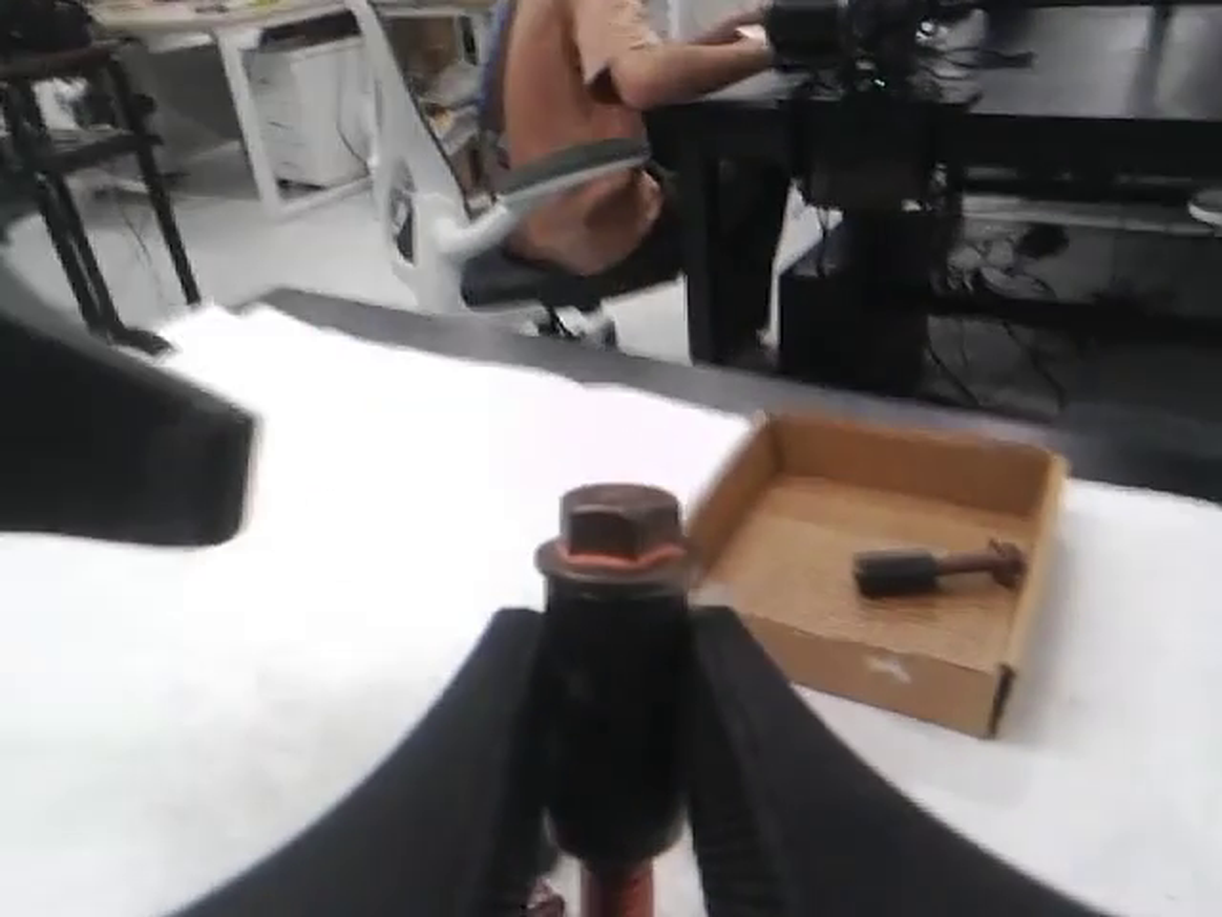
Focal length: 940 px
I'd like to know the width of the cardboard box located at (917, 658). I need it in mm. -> Maybe 155 millimetres.
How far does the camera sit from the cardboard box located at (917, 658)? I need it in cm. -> 36.7 centimetres, roughly.
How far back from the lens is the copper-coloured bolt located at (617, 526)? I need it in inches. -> 4.6 inches or so.
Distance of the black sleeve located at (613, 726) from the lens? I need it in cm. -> I'd say 11.1 centimetres.
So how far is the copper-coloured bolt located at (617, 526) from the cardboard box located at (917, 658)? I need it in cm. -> It comes to 28.8 centimetres.
